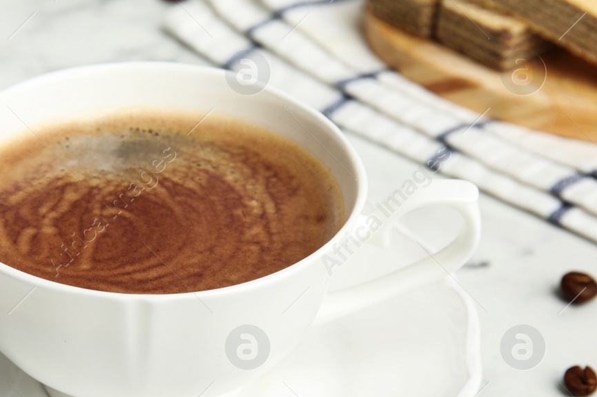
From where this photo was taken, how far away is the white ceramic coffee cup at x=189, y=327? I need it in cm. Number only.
34.4

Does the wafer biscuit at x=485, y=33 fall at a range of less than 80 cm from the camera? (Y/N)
Y

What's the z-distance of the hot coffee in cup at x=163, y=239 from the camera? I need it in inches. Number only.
15.0

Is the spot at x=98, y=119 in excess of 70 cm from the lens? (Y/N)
N

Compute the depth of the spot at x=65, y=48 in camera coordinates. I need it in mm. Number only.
559

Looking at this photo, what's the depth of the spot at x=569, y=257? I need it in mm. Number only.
458

